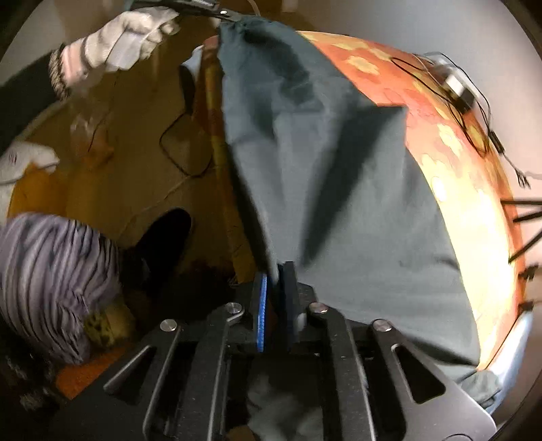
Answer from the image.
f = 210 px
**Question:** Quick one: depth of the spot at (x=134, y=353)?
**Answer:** roughly 46mm

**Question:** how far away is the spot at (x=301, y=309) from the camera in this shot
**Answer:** roughly 75mm

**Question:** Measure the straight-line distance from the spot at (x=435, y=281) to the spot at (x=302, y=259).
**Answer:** roughly 144mm

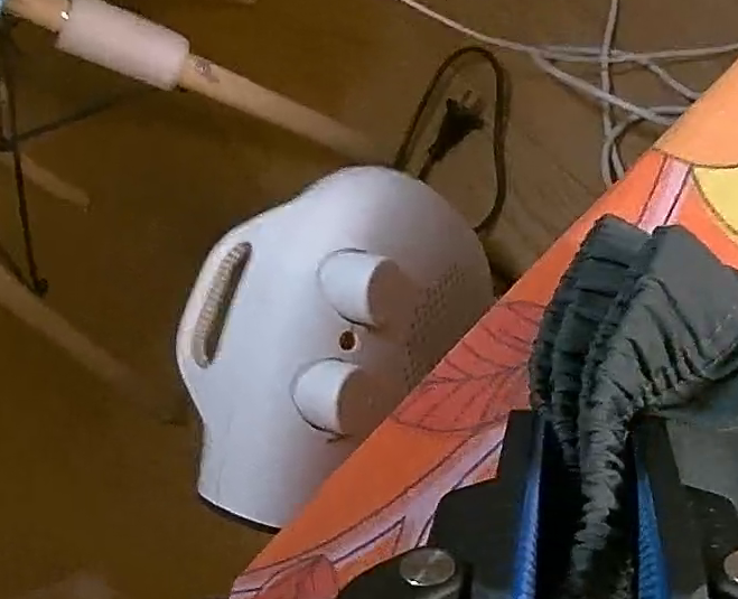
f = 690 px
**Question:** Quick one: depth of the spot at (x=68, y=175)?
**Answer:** roughly 934mm

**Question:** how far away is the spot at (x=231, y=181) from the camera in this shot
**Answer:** roughly 735mm

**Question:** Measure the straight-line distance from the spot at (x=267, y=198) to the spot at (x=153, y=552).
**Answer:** roughly 407mm

